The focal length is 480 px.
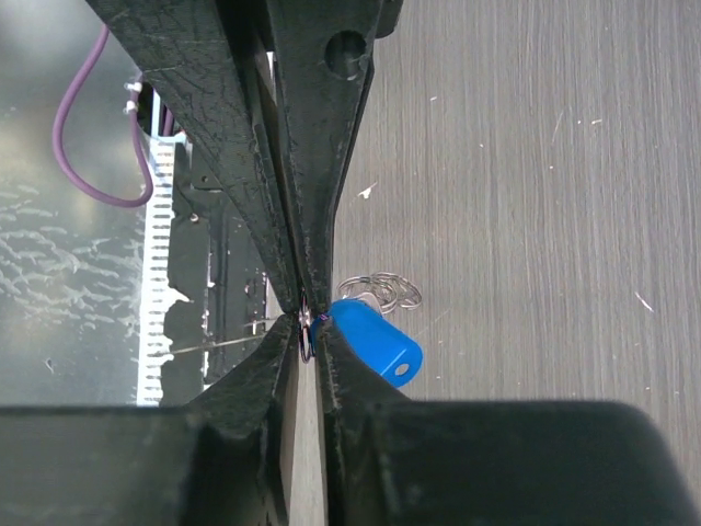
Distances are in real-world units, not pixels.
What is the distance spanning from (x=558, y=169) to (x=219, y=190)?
1.134 ft

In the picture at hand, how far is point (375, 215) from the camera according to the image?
1.598 ft

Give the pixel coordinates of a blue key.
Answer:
(378, 341)

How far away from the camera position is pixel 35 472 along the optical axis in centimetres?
3.0

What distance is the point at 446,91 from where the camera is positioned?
1.646ft

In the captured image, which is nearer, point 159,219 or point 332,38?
point 332,38

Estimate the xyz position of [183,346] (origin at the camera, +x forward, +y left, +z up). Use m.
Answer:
(0.467, 0.169, -0.085)

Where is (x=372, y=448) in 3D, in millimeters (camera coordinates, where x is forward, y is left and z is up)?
(34, -2, -13)

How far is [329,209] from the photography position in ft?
0.370

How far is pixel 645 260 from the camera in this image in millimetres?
489

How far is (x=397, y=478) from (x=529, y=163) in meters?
0.510

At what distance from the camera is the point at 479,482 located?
0.032 meters

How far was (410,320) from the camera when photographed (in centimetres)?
47.8

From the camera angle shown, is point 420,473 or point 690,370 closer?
point 420,473

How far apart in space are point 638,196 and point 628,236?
0.137 feet

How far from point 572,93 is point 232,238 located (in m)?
0.380

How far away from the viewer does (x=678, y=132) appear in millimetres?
503
